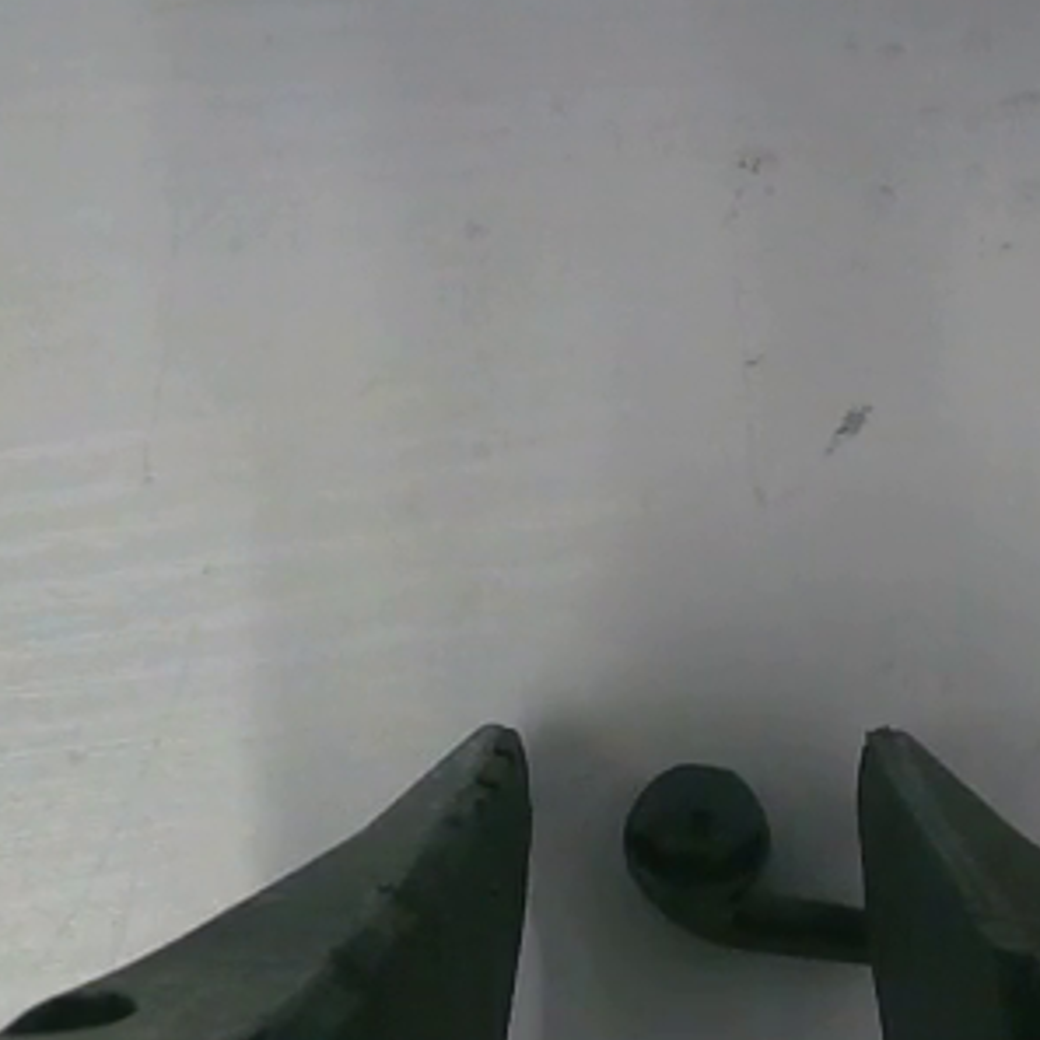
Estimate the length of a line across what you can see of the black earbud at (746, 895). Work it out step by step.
True size ≈ 2.5 cm
Edges: (647, 786), (803, 957)
Size in the image = √((803 - 647)² + (957 - 786)²) = 231 px
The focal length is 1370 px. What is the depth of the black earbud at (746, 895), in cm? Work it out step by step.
Depth = focal length × true size / size in the image = 1370 × 2.5 / 231 = 14.8 cm
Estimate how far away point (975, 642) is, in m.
0.156
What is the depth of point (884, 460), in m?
0.159
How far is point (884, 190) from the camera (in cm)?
16.5
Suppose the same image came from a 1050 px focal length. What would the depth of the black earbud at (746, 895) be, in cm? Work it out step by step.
Depth = focal length × true size / size in the image = 1050 × 2.5 / 231 = 11.4 cm
